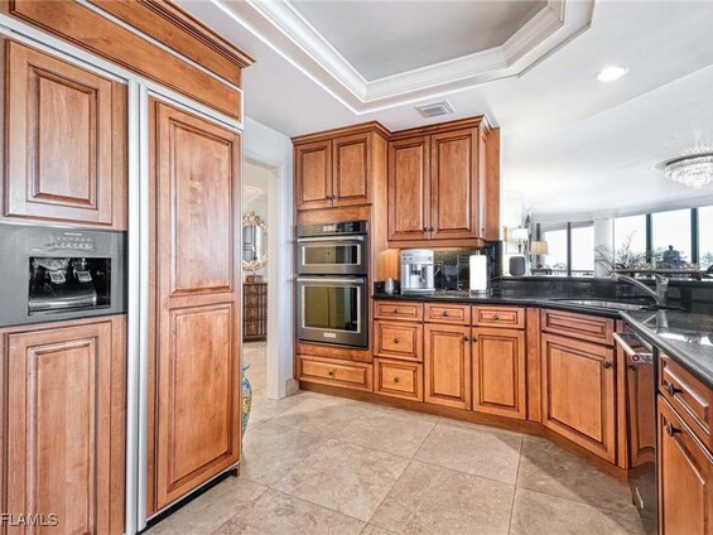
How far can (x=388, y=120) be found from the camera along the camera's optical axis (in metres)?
2.98

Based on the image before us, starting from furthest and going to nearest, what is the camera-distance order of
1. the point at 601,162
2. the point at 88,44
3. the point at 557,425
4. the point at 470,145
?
the point at 601,162 > the point at 470,145 > the point at 557,425 > the point at 88,44

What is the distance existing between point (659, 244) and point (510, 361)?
8540 millimetres

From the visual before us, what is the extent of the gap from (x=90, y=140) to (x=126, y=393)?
102 centimetres

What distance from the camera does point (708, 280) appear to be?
1.85 meters

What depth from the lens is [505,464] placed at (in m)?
2.07

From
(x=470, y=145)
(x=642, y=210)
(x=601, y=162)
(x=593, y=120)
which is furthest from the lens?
(x=642, y=210)

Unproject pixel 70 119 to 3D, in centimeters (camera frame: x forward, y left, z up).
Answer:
(136, 105, 55)

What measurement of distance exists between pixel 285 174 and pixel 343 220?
736 mm

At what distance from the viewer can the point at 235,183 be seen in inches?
79.2

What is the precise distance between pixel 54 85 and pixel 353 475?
2.23 m

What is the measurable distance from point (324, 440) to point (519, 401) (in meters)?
1.39

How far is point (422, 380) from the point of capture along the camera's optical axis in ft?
9.23

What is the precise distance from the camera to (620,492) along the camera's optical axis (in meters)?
1.77

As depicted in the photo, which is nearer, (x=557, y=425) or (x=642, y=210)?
(x=557, y=425)

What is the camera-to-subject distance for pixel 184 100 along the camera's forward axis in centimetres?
174

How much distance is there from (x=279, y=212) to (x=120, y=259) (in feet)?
6.14

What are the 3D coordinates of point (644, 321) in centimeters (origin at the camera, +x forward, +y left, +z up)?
(156, -133, -25)

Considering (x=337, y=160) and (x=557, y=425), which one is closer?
(x=557, y=425)

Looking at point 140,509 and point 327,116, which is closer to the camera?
point 140,509

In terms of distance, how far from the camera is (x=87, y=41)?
1403 mm

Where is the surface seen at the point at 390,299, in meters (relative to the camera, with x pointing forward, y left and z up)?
(2.95, -0.29, -0.27)

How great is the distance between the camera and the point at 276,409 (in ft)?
9.82
